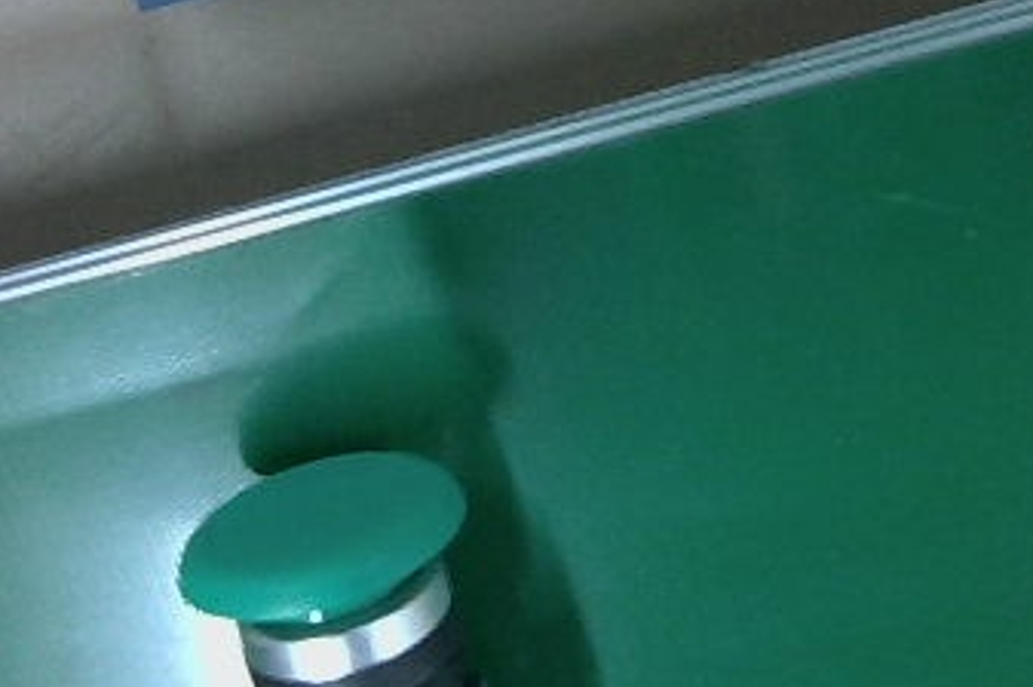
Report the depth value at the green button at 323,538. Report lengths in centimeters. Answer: roughly 18.4 centimeters
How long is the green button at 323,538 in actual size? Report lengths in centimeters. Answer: roughly 3.8 centimeters
